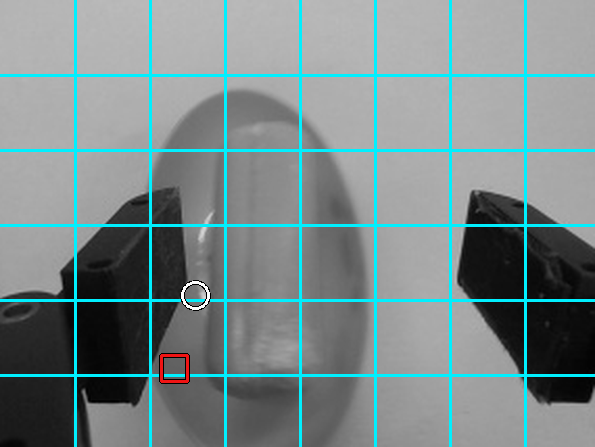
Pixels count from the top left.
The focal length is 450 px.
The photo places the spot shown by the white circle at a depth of 16.9 centimetres.
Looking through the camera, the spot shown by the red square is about 13.8 centimetres away.
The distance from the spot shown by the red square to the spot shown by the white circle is 3.5 centimetres.
